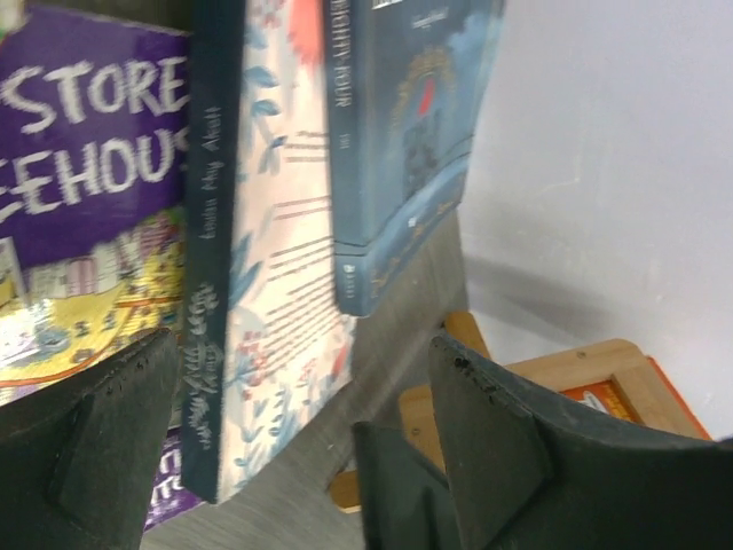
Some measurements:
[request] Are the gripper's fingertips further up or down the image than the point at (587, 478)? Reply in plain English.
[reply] In the image, the gripper's fingertips appear further up.
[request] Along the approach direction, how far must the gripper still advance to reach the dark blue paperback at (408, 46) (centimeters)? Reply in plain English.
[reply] Counting only the direction the gripper points, the dark blue paperback at (408, 46) is ahead of the jaw tips by 13.3 centimeters.
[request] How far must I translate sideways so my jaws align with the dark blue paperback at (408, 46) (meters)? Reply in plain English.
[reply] Taken left-right from the claw, the dark blue paperback at (408, 46) is located 0.046 meters right.
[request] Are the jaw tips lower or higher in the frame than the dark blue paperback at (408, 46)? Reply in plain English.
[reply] The jaw tips are lower in the frame.
